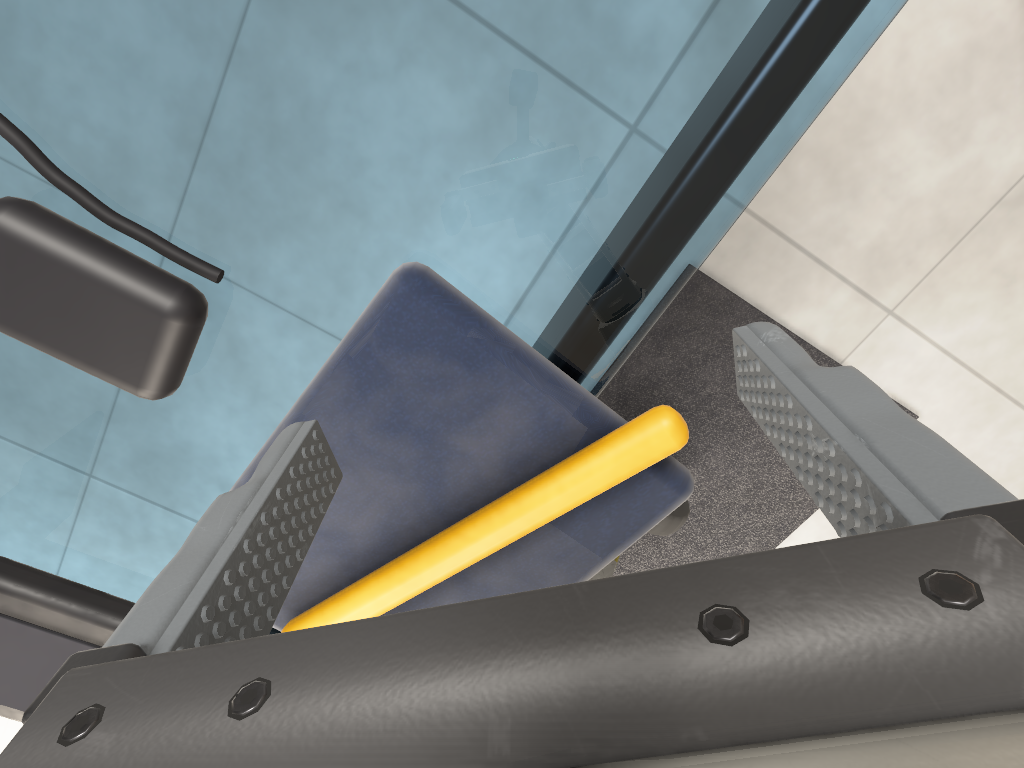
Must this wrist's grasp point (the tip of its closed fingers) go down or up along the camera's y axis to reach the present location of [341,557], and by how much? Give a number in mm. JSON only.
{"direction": "down", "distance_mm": 105}

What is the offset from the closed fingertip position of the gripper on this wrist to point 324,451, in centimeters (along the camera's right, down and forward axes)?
(-5.4, 1.2, 0.1)

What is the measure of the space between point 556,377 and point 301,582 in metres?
0.221

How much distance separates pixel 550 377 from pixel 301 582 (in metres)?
0.219

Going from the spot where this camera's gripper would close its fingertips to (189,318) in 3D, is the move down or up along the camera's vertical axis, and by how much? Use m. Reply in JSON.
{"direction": "up", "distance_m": 0.040}

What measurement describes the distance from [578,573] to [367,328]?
0.671 feet

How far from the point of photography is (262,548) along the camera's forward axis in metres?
0.119

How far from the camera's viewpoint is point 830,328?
1077mm

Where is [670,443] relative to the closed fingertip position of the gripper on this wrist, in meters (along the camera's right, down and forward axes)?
(0.079, 0.025, 0.141)

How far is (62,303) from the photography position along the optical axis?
0.284 m

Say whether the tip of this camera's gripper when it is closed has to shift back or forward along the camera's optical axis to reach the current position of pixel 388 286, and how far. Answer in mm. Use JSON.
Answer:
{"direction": "forward", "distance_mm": 134}

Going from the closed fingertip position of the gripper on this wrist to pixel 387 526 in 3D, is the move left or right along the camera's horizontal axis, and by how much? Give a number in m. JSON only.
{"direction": "left", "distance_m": 0.080}

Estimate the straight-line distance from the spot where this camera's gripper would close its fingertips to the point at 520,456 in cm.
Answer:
17.6

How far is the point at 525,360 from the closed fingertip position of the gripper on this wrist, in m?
0.150

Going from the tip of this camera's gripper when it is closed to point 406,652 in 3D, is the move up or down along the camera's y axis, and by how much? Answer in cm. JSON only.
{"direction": "down", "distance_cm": 2.3}

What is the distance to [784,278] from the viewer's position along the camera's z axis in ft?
3.396

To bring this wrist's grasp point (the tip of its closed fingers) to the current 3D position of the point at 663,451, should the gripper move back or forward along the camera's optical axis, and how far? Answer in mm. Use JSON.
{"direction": "forward", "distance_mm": 144}

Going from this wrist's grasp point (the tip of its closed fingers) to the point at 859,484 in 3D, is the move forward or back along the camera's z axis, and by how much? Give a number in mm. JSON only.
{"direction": "back", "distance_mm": 64}

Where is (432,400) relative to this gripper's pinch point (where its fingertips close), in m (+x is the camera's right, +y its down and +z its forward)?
(-0.047, 0.003, 0.157)

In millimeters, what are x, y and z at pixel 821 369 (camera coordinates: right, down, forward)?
(62, -3, 113)
